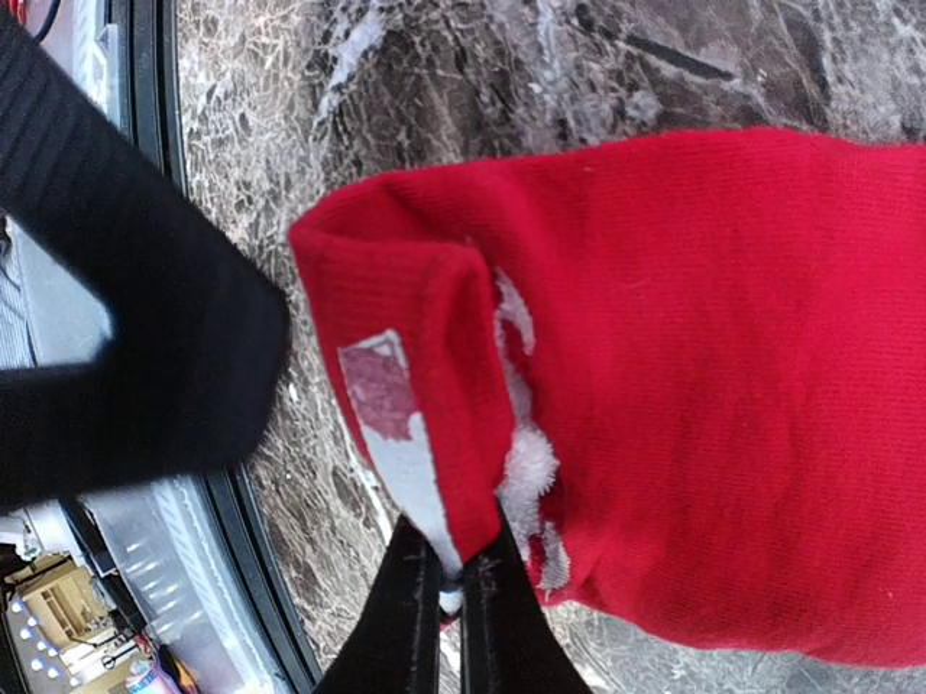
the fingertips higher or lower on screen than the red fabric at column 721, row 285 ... lower
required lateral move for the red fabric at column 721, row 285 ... right
